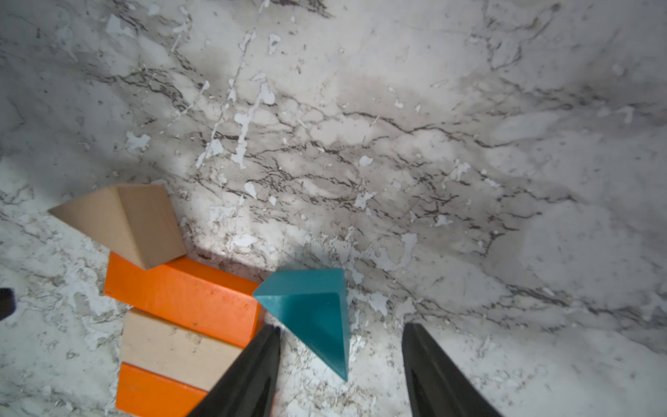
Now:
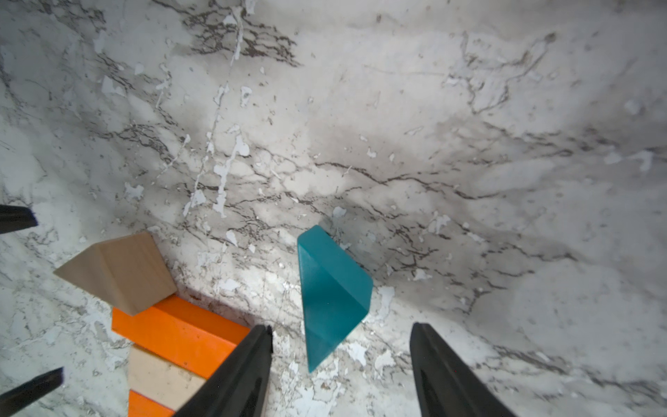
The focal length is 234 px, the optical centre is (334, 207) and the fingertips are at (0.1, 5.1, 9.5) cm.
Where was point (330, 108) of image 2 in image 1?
[360, 59]
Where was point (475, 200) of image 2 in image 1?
[492, 148]
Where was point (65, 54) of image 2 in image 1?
out of view
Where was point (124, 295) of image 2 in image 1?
[137, 247]
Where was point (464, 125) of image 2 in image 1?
[483, 80]
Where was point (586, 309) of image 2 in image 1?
[584, 245]
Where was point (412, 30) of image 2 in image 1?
out of view
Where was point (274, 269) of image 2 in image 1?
[295, 221]
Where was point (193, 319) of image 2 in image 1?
[206, 276]
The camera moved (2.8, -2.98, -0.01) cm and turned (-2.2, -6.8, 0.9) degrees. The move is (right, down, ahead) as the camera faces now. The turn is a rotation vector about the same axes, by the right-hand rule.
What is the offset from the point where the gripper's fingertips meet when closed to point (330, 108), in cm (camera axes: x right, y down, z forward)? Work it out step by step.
Match in image 1: (360, 59)
Lens distortion: small
With the camera's turn undone = (360, 59) rotated by (2.2, 6.8, -0.9) degrees = (387, 42)
Shift in y = 42 - 108 = -66 px
Pixels from centre = 42 - 207 = -165 px
Depth = (focal length · move down - pixels from centre · move ahead) / shift = (234 · (-2.98) - (-165) · (-0.01)) / (-66) = (-697.32 - 1.65) / (-66) = -698.97 / (-66) = 10.6 cm
Right of the camera ≈ -0.2 cm
Down from the camera ≈ -4.2 cm
Offset = (right, down, depth) - fingertips = (-0.2, -4.2, 10.6) - (0.1, 5.1, 9.5) = (-0.3, -9.3, 1.1) cm
Between the fingers? no
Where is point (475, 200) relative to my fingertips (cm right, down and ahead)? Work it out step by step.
Match in image 1: (492, 148)
Lens distortion: small
With the camera's turn undone = (492, 148) rotated by (2.2, 6.8, -0.9) degrees = (537, 129)
Shift in y = 129 - 200 = -71 px
Pixels from centre = 129 - 207 = -78 px
Depth = (focal length · move down - pixels from centre · move ahead) / shift = (234 · (-2.98) - (-78) · (-0.01)) / (-71) = (-697.32 - 0.78) / (-71) = -698.1 / (-71) = 9.8 cm
Right of the camera = (x - centre x) · depth / focal length = (475 - 334) · 9.8 / 234 = 5.9 cm
Down from the camera = (y - centre y) · depth / focal length = (200 - 207) · 9.8 / 234 = -0.3 cm
Offset = (right, down, depth) - fingertips = (5.9, -0.3, 9.8) - (0.1, 5.1, 9.5) = (5.8, -5.4, 0.3) cm
Between the fingers? no
